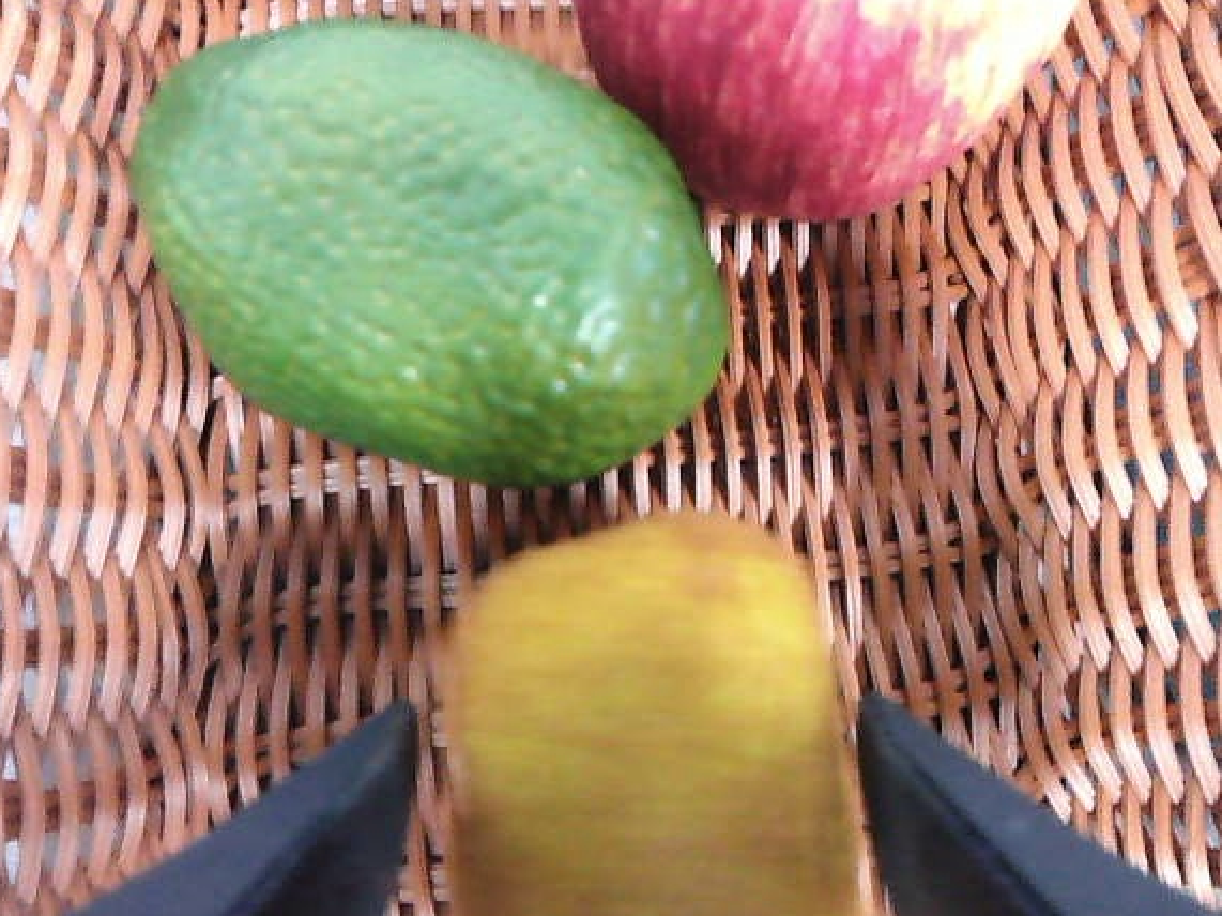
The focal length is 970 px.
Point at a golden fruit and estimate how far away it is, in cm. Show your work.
Pixel: (647, 758)
Edge pixels: (451, 769), (853, 754)
Apparent size = sqrt((853 - 451)**2 + (769 - 754)**2) = 402 px
Real size ~ 4.9 cm
Depth = focal length * real size / apparent size = 970 * 4.9 / 402 = 11.8 cm
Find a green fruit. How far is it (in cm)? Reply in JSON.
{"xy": [422, 242], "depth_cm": 11.6}
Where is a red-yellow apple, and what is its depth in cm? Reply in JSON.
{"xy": [818, 73], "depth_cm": 11.9}
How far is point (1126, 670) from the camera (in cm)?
14.4
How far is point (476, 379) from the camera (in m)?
0.12
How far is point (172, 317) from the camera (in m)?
0.16
